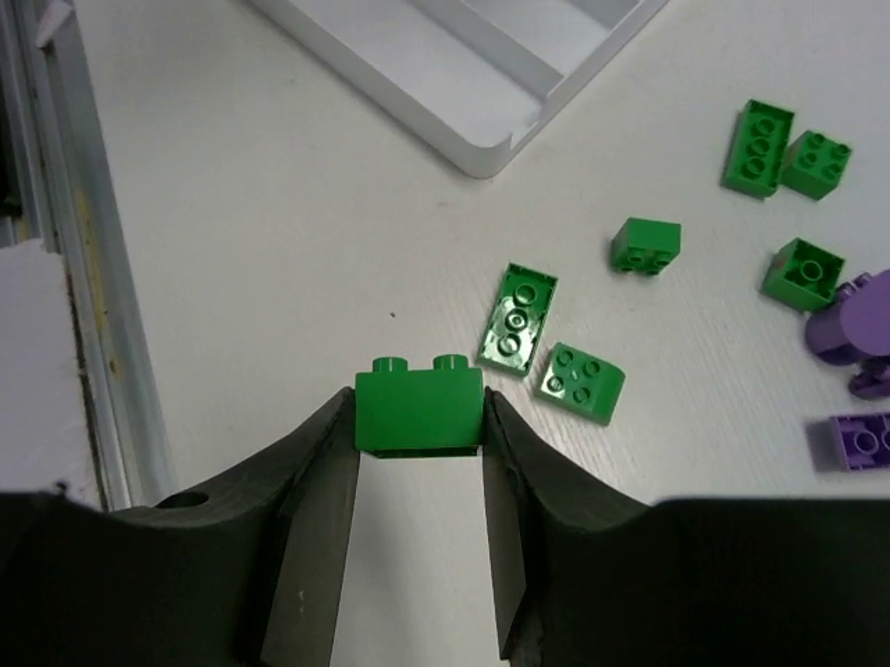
- How wide does the hand have to open to take the green brick at pixel (761,138), in millimetres? Roughly is fine. Format: JSON
- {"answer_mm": 34}
- Camera-wise, the purple brick at pixel (860,434) or the green brick at pixel (761,138), which is closer? Format: JSON
- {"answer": "purple brick"}
- Next, the distance between the purple brick at pixel (860,434) and the green brick at pixel (761,138). I need it in millimetres. Roughly is fine. Format: JSON
- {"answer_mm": 198}
